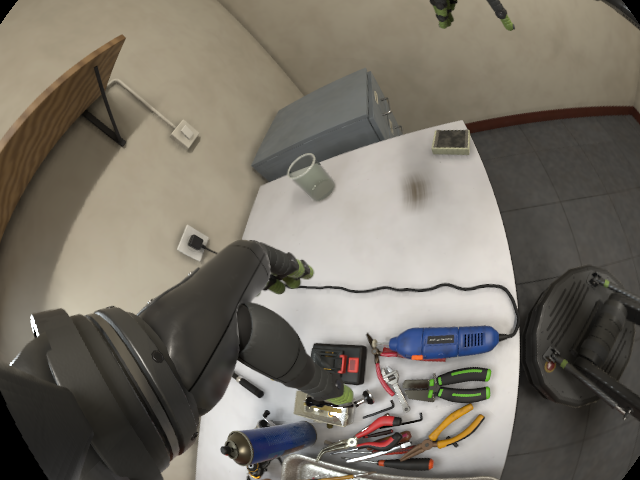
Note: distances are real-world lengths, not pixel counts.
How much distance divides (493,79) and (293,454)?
6.090 feet

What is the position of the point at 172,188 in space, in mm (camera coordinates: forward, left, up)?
(590, 443, 155)

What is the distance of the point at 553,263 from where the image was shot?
0.70 metres

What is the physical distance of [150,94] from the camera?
0.51 meters

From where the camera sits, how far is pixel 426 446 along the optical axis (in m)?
0.22

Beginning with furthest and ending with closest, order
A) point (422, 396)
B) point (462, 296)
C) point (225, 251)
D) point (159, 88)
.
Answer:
point (159, 88)
point (462, 296)
point (422, 396)
point (225, 251)

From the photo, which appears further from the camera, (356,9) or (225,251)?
(356,9)

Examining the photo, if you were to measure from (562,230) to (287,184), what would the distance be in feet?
4.39

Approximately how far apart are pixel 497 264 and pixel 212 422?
30.88 inches

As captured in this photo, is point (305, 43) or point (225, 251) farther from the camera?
point (305, 43)

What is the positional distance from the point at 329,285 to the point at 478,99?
4.952 feet

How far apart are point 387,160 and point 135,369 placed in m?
0.62

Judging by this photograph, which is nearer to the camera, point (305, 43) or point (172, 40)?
point (172, 40)

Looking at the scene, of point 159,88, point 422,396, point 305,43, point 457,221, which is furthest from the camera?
point 305,43

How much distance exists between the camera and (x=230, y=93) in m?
0.81

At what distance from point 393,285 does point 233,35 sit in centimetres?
135.5

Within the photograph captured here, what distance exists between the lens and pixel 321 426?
339 mm

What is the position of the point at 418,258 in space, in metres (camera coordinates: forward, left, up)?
(0.405, -0.183, -0.034)

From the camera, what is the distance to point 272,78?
1061 millimetres

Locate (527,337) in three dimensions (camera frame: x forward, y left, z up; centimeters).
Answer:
(55.7, -76.0, -35.7)

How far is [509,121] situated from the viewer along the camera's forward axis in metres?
1.08

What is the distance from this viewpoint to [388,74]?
1088 millimetres

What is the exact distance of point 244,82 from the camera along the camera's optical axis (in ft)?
2.89
